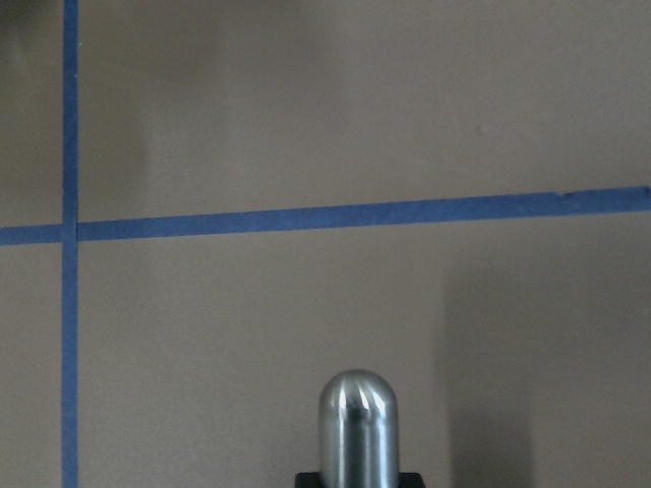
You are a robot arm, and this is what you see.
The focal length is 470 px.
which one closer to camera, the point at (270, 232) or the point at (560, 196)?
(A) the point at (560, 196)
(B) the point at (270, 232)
(A)

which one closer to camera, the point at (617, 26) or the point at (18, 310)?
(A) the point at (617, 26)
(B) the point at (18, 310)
(A)

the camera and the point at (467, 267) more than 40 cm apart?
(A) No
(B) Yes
(A)

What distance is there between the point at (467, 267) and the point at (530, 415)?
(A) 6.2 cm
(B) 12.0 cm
(A)

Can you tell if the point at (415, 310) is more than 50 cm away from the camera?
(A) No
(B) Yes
(A)

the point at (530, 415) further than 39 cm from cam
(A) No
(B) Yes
(A)

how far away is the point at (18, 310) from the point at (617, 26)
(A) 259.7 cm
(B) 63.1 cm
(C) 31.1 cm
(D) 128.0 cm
(C)

